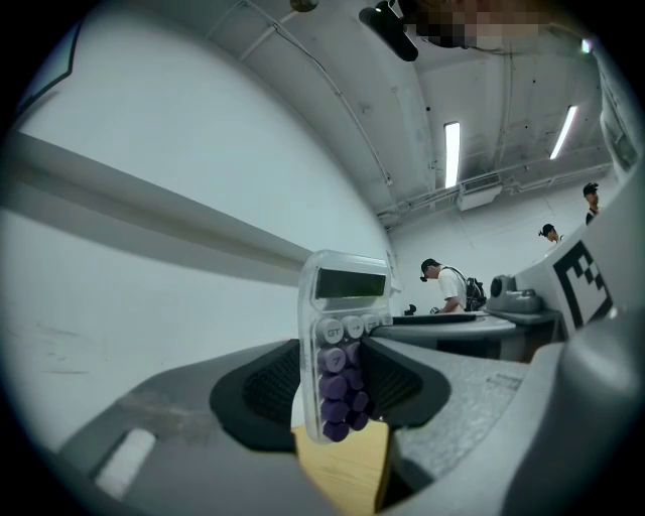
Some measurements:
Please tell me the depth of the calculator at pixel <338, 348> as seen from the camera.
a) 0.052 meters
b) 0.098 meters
b)

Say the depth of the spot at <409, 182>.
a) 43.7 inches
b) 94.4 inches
b)

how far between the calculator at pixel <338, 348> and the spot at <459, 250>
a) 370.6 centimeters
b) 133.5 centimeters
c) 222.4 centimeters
a)

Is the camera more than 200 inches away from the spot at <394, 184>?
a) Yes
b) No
b)

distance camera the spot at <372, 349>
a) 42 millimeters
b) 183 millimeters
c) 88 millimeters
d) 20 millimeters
c)

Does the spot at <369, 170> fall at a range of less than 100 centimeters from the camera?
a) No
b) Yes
a)

